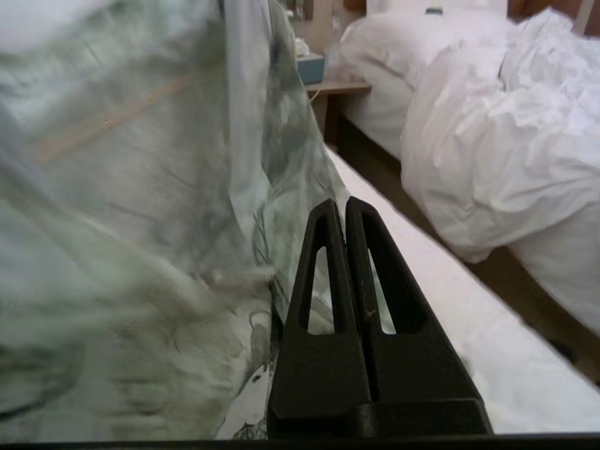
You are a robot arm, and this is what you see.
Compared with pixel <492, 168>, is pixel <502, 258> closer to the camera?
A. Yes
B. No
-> B
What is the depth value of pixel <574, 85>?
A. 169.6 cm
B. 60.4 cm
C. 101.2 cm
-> C
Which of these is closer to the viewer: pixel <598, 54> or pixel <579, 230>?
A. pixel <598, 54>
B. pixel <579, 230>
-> B
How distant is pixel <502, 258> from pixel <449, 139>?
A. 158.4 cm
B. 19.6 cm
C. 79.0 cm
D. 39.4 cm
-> D
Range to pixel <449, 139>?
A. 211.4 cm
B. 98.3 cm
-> B
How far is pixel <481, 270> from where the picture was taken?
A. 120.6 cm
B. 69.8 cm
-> A
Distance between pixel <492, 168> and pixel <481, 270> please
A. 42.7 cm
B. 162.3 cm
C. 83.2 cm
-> A
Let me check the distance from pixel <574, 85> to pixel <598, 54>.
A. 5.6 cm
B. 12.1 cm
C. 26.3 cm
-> C
